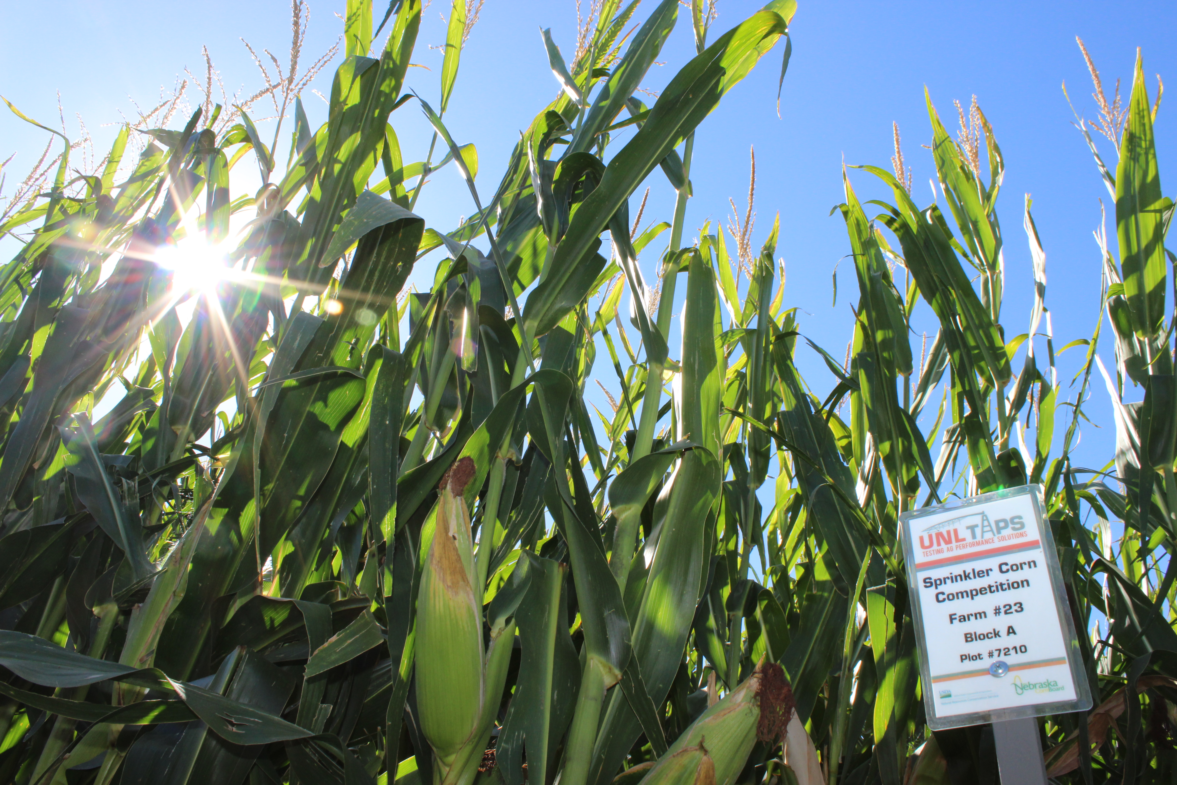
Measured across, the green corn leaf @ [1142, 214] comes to 7 cm.
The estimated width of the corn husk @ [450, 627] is 6 cm.
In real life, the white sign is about 25 cm long.
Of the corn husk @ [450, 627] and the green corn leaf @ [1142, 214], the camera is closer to the corn husk.
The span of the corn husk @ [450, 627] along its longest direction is 29 cm.
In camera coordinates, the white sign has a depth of 92 cm.
